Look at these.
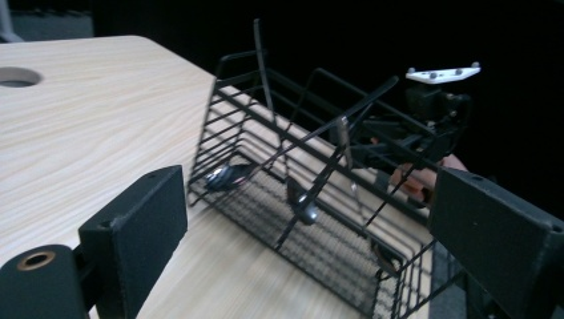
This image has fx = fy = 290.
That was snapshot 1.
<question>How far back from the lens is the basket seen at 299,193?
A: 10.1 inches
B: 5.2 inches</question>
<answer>A</answer>
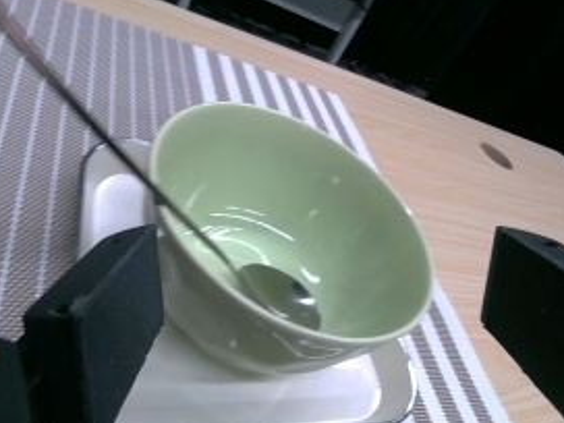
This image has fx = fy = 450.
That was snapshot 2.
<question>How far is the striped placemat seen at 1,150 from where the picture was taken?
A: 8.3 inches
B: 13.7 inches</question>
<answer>A</answer>
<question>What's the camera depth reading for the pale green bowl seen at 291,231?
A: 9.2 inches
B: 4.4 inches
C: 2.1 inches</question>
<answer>A</answer>
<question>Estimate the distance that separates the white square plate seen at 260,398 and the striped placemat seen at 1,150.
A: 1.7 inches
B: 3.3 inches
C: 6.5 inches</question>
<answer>C</answer>
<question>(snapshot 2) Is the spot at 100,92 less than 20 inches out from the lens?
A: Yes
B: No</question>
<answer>A</answer>
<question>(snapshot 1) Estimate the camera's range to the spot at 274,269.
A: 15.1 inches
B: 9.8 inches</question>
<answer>B</answer>
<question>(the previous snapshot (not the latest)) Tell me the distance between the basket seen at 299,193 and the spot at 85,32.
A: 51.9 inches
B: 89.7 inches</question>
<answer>B</answer>
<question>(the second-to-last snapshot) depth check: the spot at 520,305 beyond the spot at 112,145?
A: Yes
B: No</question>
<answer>B</answer>
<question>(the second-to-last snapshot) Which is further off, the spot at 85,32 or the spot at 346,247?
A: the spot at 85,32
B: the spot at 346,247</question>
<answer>A</answer>
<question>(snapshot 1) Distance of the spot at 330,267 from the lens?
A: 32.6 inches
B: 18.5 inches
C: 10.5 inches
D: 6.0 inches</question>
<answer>C</answer>
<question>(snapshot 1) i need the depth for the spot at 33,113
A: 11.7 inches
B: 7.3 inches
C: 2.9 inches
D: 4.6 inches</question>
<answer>A</answer>
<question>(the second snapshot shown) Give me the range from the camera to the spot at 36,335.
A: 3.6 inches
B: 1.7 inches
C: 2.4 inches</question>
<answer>C</answer>
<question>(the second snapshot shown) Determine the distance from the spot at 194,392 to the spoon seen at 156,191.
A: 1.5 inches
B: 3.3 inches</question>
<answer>B</answer>
